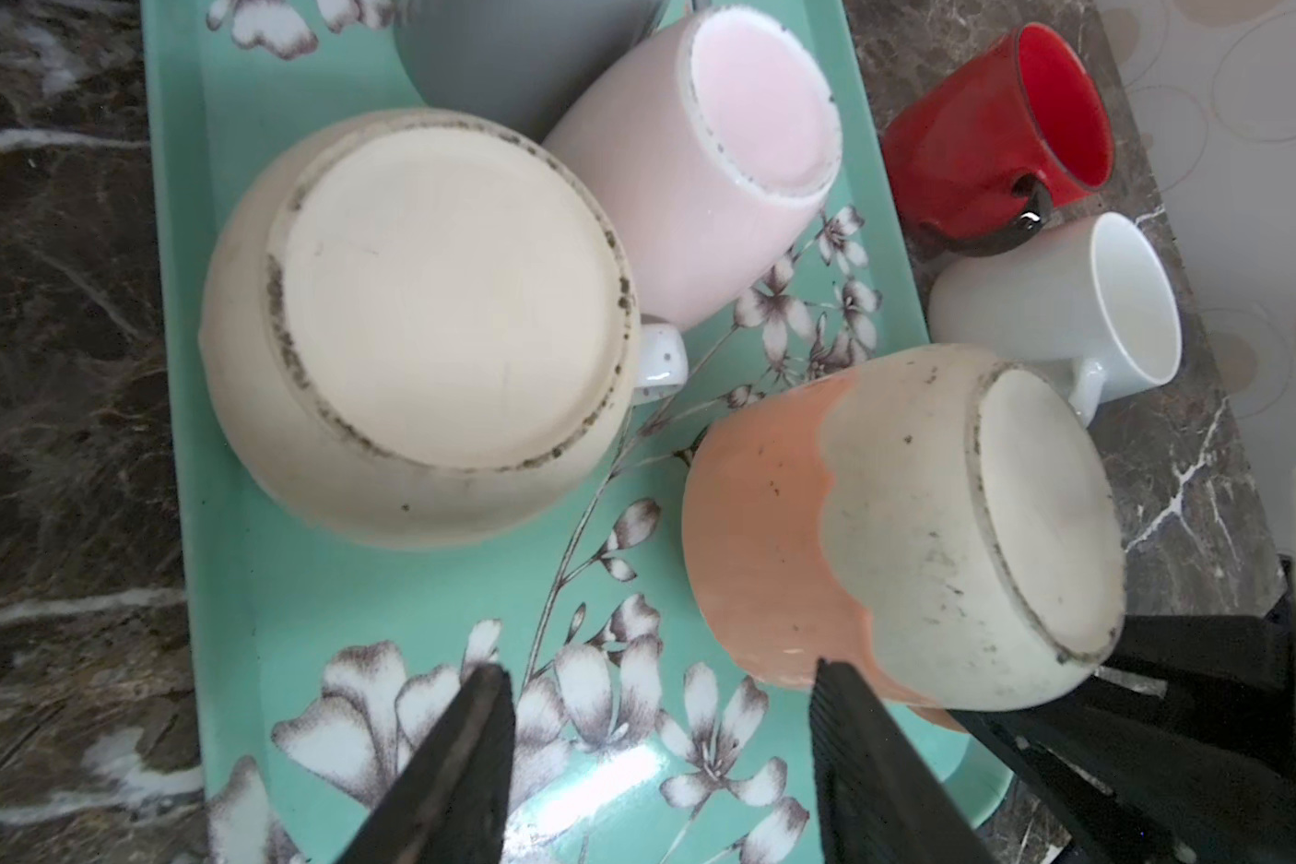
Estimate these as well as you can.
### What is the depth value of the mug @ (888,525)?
14.5cm

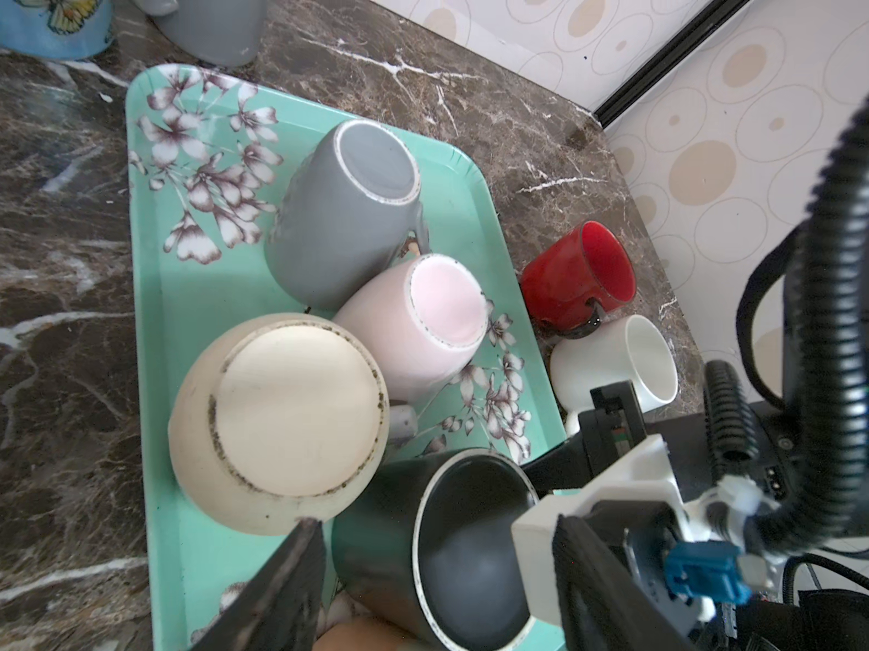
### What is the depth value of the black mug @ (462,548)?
16.2cm

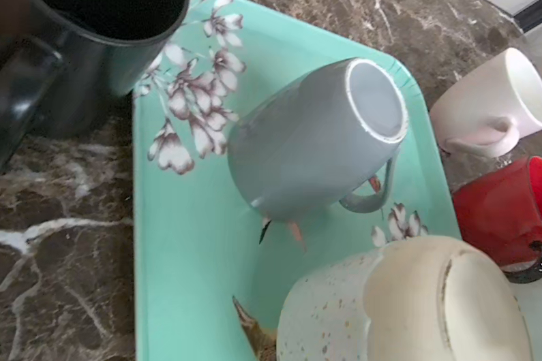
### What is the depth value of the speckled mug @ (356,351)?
19.7cm

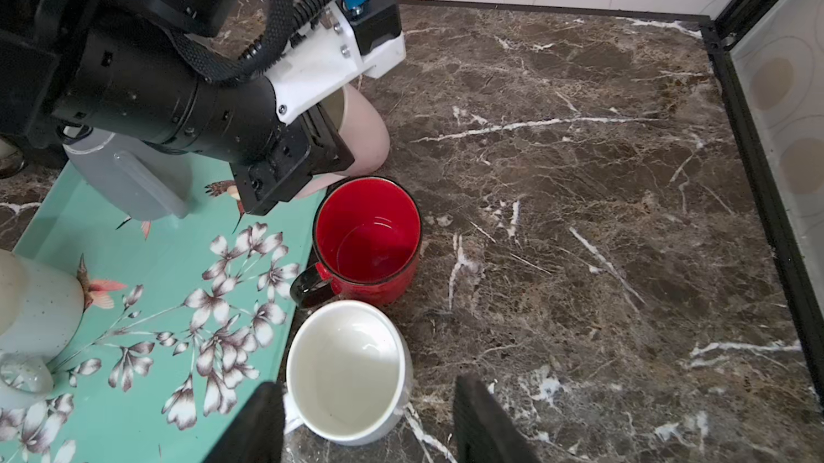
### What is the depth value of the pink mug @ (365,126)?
35.0cm

